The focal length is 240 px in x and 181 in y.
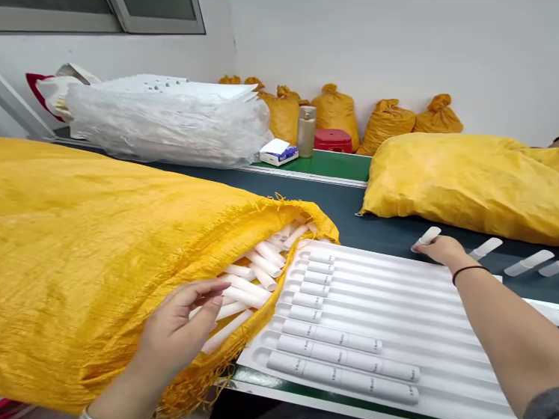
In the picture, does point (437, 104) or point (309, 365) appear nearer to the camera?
point (309, 365)

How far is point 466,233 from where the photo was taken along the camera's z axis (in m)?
0.58

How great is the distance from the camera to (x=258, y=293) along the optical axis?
0.39 m

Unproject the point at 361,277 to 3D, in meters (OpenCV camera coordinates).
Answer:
(0.160, 0.176, 0.429)

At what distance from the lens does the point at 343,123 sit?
6.587 ft

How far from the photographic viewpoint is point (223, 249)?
1.376ft

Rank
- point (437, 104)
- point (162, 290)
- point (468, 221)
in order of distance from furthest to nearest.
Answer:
point (437, 104) > point (468, 221) > point (162, 290)

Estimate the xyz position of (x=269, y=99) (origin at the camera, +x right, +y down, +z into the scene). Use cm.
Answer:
(-5.2, -104.0, 181.5)

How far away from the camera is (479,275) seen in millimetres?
303

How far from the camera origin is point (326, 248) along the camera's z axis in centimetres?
48.4

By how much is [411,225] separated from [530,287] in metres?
0.31

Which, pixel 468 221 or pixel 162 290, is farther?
pixel 468 221

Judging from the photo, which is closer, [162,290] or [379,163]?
[162,290]

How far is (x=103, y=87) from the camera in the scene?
73.5 cm

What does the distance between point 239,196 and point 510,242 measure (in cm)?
74.7

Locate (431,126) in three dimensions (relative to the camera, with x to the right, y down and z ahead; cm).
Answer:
(135.9, -98.3, 202.1)

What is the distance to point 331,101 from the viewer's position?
6.387 ft

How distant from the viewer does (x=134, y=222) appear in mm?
504

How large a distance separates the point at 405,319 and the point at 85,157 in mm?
829

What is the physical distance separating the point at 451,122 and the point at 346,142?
1078mm

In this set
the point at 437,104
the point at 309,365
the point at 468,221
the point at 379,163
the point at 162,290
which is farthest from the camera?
the point at 437,104

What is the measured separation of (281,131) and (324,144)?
1.327 ft

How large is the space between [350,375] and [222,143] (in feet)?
2.46
